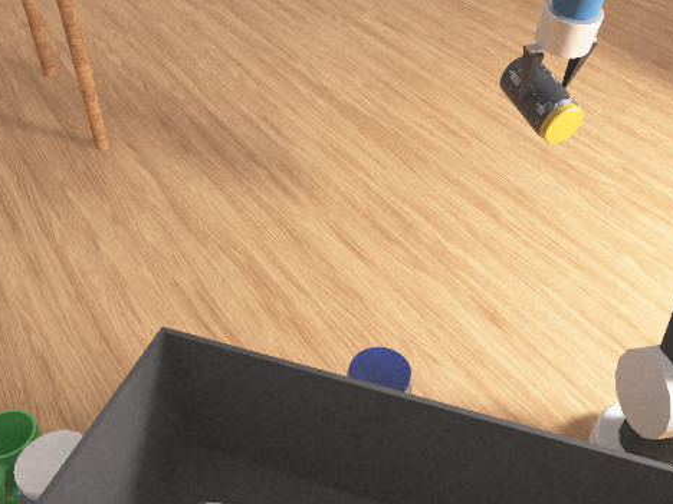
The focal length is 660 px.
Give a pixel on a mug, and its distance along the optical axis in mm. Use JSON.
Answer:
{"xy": [3, 441], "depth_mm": 809}

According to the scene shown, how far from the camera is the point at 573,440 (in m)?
0.623

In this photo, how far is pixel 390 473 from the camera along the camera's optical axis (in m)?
0.752

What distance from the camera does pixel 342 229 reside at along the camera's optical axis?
121.0cm

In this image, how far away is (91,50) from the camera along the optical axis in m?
1.739

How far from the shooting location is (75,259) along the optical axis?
3.719ft

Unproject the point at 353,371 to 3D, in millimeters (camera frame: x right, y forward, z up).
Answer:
(21, 831, -151)

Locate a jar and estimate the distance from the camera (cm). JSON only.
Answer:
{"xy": [542, 102], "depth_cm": 99.8}

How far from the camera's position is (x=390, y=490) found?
77.5 centimetres

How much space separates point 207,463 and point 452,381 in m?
0.360

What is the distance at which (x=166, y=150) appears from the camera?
1396mm

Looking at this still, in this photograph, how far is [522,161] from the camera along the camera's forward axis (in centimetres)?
139.3

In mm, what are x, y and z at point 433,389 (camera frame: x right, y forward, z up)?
(139, 937, -197)
